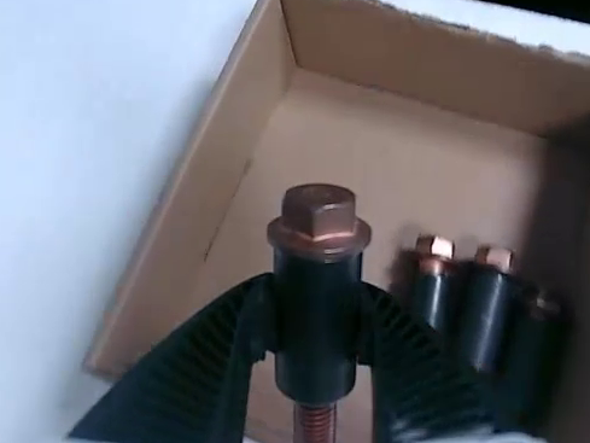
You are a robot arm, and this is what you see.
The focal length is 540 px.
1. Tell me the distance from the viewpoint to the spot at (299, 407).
Roughly 138 millimeters
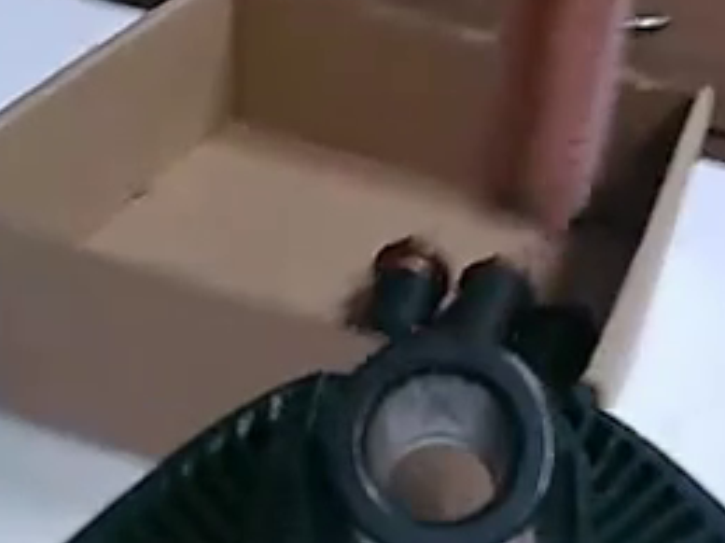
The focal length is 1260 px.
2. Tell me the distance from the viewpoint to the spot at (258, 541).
Roughly 113 millimeters
